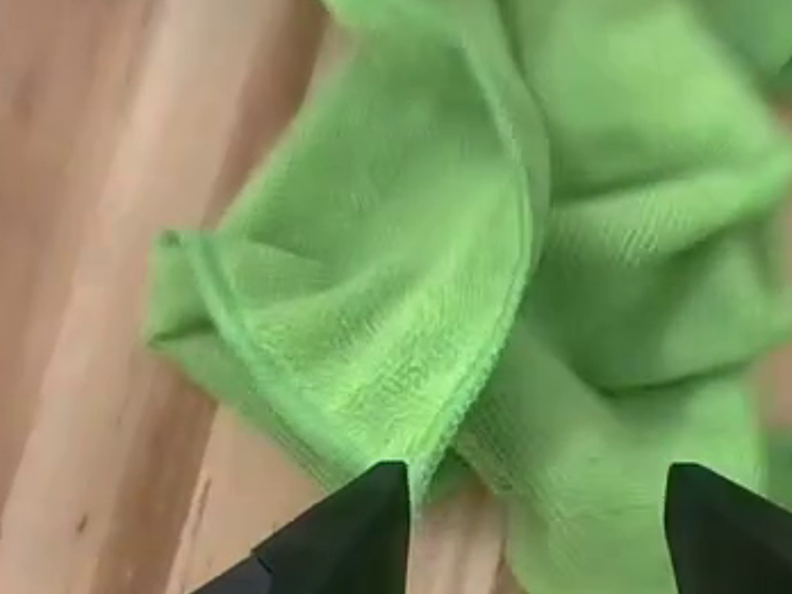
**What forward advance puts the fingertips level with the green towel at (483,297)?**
5.7 cm from the fingertips.

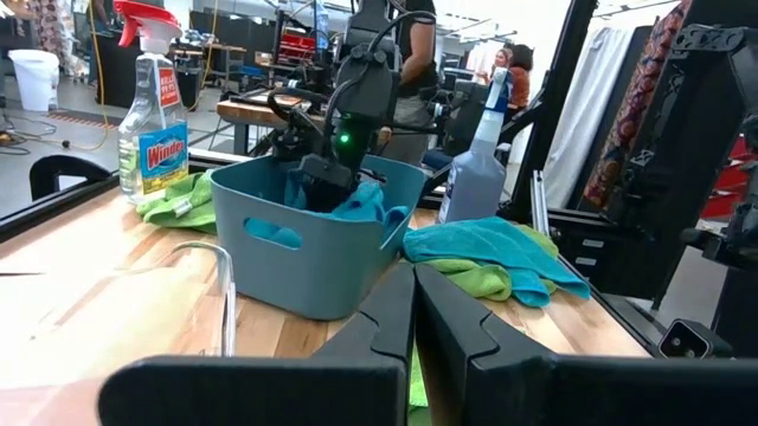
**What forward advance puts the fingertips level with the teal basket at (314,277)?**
23.2 cm from the fingertips.

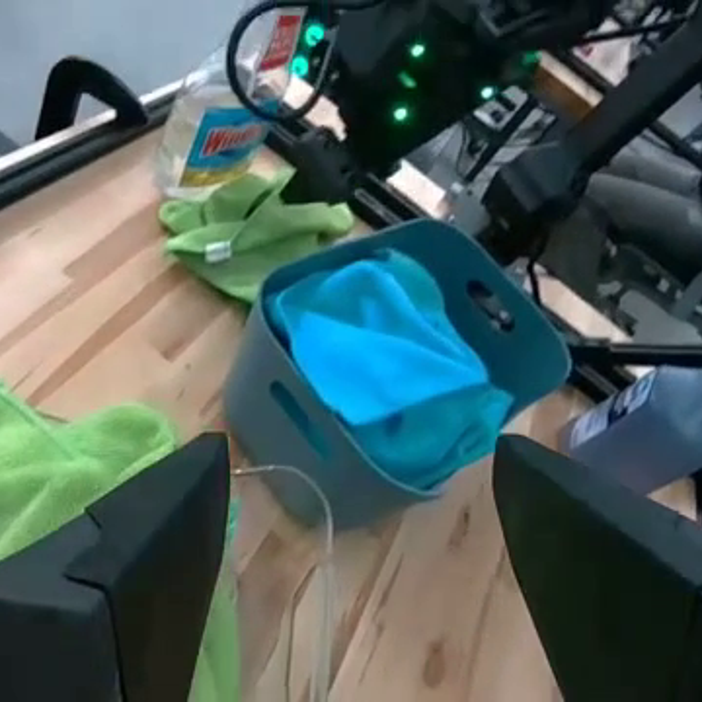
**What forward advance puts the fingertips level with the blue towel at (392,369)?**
30.5 cm from the fingertips.

